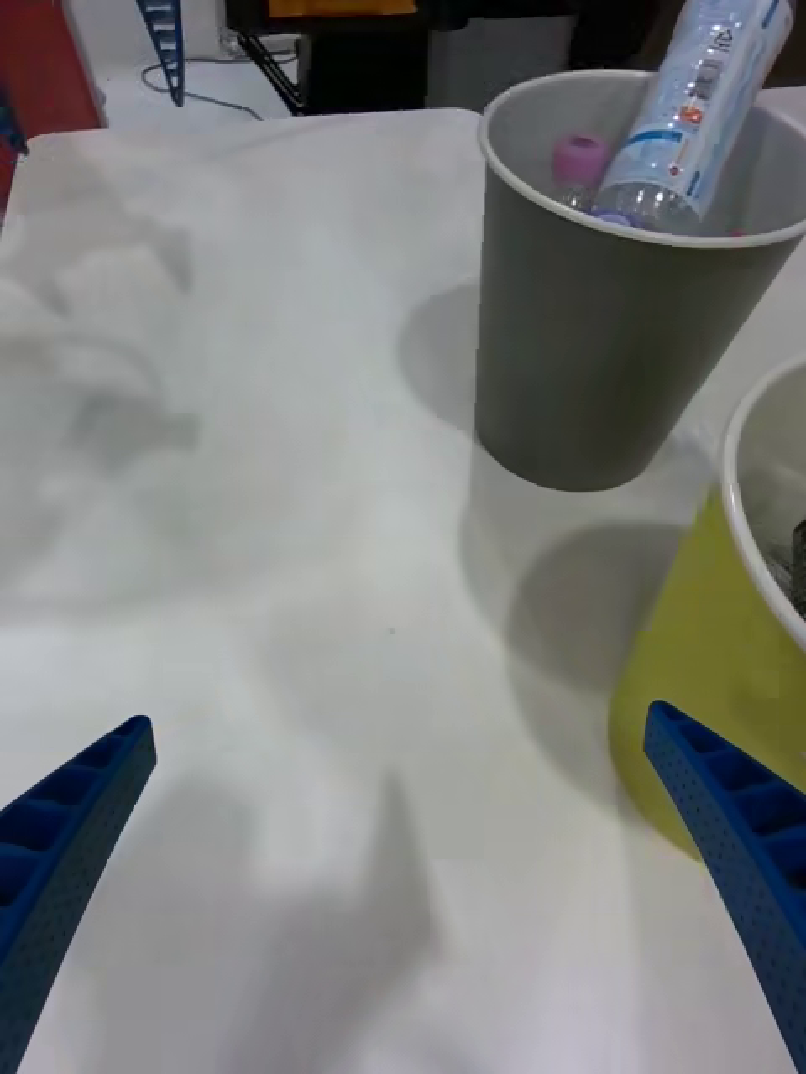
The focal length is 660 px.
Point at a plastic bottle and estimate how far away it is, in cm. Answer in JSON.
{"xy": [697, 91], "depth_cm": 36.8}
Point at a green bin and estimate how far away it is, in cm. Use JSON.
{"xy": [731, 672], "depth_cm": 25.9}
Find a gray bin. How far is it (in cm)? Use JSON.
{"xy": [613, 336], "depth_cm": 38.5}
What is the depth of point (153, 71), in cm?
257.4
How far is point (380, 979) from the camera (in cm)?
33.2
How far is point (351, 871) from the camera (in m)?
0.360
